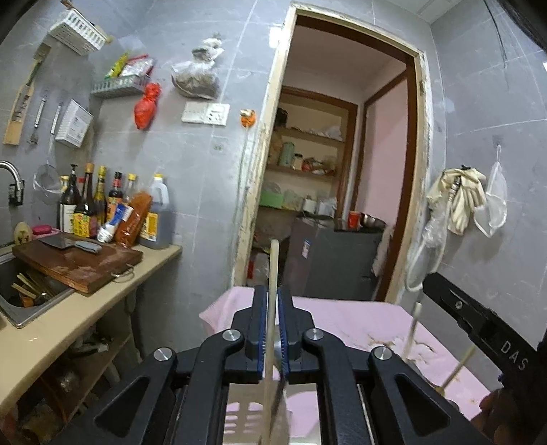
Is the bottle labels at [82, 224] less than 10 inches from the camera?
no

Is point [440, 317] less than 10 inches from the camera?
no

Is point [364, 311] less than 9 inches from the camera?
no

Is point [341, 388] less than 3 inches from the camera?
yes

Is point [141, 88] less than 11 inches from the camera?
no

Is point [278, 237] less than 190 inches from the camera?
yes

